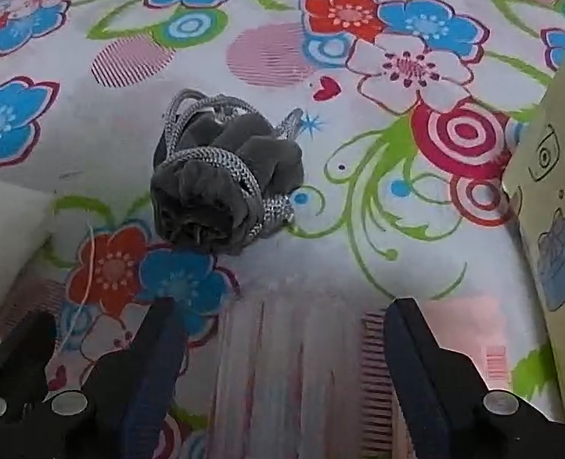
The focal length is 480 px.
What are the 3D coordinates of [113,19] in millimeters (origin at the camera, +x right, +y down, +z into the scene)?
(-121, -146, 303)

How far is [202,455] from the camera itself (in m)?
0.141

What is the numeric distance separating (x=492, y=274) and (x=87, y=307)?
155 millimetres

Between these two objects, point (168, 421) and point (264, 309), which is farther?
point (264, 309)

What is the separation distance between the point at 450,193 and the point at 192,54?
167mm

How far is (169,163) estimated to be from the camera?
0.165 m

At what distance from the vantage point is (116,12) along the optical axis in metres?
0.309

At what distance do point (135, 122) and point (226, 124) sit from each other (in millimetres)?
74

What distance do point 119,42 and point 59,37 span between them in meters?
0.058

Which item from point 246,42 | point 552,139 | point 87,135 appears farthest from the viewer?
point 246,42

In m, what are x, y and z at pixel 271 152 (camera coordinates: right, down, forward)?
(-0.004, -0.029, 0.178)

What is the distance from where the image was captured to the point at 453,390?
0.081 meters

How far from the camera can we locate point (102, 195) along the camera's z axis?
0.679ft

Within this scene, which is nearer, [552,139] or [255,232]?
[552,139]

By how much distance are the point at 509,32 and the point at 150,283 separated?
0.259 metres

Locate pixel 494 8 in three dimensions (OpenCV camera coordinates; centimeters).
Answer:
(14.8, -15.0, 28.5)

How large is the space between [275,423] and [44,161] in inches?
6.71

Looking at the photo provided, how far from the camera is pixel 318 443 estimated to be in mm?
142

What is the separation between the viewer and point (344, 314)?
0.167 metres

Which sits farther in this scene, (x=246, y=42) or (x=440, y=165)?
(x=246, y=42)

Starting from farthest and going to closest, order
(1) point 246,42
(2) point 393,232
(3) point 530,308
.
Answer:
1. (1) point 246,42
2. (2) point 393,232
3. (3) point 530,308

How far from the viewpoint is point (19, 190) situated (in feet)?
0.603

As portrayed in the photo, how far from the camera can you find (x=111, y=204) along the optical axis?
0.668 ft
